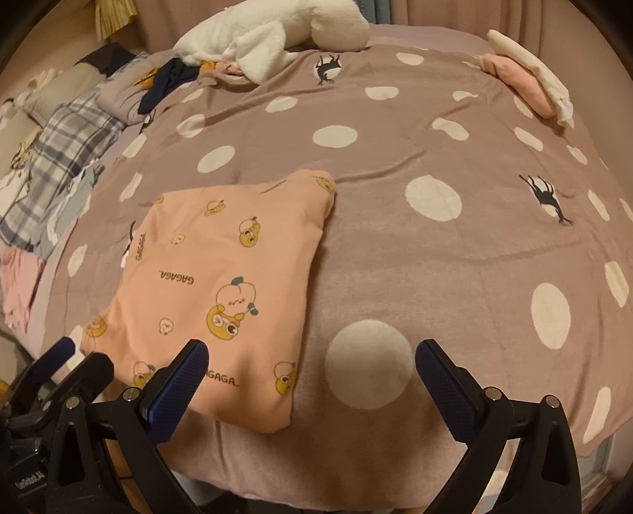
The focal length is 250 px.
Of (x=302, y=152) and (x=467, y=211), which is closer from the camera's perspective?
(x=467, y=211)

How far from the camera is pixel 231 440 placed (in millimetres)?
143

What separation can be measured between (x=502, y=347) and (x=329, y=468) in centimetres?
16.5

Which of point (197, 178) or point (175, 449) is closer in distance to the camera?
point (175, 449)

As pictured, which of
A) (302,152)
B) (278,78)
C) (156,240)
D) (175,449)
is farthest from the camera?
(278,78)

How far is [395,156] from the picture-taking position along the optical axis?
0.937ft

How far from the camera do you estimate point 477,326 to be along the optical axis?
0.167 meters

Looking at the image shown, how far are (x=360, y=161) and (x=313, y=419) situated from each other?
27.8 centimetres

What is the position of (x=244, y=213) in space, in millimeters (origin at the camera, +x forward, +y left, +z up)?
(207, 62, 38)

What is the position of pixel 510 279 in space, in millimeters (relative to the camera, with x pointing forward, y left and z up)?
(181, -184, -18)

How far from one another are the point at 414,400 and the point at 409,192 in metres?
0.203

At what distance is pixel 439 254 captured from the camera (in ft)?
0.676

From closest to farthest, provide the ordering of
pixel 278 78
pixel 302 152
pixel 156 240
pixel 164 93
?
pixel 156 240 < pixel 302 152 < pixel 278 78 < pixel 164 93

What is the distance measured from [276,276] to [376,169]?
18.5 centimetres

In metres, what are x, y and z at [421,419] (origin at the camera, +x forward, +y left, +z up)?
(0.137, -0.076, -0.115)

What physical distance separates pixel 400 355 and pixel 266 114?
440 mm

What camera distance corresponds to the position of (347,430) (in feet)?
0.465

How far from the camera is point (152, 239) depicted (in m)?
0.193

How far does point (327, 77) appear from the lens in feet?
1.457

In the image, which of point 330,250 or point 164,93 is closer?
point 330,250

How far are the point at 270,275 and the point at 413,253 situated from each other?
12.6 centimetres

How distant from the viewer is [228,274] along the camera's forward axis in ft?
0.594

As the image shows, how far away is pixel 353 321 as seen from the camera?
18.3 centimetres
